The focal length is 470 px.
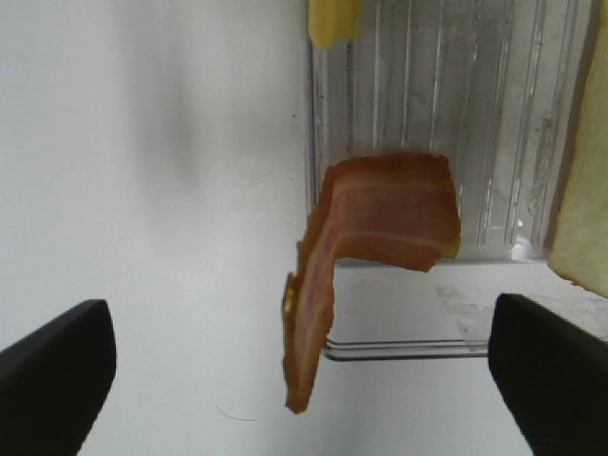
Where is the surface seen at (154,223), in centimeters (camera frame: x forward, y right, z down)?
(19.2, -6.1, 0.7)

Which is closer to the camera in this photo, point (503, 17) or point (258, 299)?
point (503, 17)

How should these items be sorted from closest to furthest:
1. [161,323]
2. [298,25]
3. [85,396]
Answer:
[85,396]
[298,25]
[161,323]

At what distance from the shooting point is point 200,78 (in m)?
0.172

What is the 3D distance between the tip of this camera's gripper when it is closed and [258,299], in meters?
0.087

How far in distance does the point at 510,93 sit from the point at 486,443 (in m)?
0.171

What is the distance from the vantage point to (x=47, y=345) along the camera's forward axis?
0.092 m

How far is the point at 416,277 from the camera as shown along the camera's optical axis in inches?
7.95

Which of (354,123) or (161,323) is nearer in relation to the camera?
(354,123)

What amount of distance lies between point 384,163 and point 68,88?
120 millimetres

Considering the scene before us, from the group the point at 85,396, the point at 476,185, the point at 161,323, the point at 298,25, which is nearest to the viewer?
the point at 85,396

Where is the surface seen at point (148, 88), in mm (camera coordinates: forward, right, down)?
(173, -56, -43)

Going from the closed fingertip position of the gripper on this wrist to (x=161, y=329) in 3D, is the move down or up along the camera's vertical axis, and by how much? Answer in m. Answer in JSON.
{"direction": "down", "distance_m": 0.023}

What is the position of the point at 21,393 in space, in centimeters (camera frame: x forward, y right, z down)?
(8.3, -4.9, 3.3)

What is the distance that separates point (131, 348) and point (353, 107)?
14.5 centimetres

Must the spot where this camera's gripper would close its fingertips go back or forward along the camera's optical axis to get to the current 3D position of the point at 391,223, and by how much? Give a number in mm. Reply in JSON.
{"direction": "forward", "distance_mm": 67}

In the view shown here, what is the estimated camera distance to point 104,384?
0.114 meters

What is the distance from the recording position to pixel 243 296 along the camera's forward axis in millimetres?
205

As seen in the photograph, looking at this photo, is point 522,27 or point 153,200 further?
point 153,200

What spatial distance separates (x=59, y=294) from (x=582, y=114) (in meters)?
0.220

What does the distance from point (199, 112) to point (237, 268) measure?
0.067 m

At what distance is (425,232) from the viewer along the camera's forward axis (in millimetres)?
190

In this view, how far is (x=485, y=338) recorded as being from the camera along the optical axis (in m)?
0.159

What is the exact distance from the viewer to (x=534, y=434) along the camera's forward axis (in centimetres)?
10.4

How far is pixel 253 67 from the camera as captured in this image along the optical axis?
0.171 m

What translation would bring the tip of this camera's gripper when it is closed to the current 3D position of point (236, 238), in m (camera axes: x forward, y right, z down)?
(0.074, -0.028, -0.018)

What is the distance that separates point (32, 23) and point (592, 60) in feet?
0.642
